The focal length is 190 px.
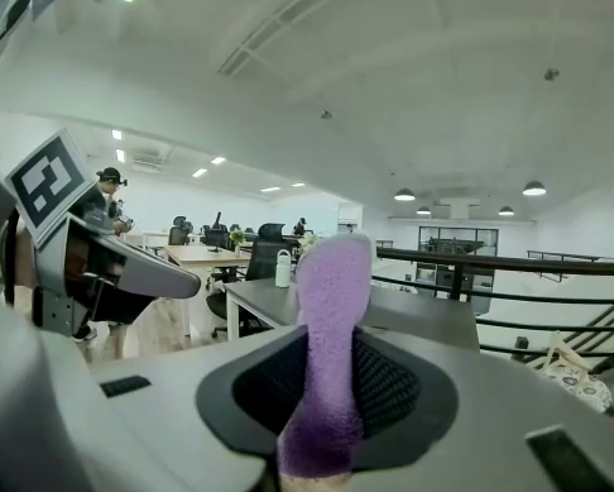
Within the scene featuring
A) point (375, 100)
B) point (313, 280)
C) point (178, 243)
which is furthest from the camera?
point (178, 243)

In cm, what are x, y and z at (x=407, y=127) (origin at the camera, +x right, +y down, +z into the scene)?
(197.9, -239.1, 306.9)

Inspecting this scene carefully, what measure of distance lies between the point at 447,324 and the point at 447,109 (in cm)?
373.9

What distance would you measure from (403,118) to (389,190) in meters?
3.58

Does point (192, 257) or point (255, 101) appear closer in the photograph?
point (192, 257)

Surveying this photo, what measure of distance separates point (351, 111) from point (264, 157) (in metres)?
1.86

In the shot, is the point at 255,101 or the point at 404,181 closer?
the point at 255,101

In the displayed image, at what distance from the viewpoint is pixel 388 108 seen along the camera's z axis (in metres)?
2.73

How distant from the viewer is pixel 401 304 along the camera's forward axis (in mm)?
897

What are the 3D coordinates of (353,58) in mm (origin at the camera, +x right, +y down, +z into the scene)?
(576, -2644, 1922)

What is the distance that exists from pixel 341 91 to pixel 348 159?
183.1 centimetres

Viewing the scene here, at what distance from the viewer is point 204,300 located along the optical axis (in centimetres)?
274.7

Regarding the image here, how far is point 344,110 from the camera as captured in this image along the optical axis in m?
3.02

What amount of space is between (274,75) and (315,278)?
11.664 feet

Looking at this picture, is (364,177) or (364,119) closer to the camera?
(364,119)

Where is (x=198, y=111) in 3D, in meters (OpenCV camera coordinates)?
(-1.552, -1.804, 2.131)

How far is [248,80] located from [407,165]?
13.917ft

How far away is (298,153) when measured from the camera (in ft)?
11.37

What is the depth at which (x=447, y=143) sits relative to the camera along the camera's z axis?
10.405 feet

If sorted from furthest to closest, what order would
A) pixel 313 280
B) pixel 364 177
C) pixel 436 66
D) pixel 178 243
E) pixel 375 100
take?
pixel 364 177
pixel 178 243
pixel 375 100
pixel 436 66
pixel 313 280

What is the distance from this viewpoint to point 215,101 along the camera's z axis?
2.22 meters

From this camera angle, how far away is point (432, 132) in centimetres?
300.1

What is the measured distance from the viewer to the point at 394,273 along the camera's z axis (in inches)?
298.49
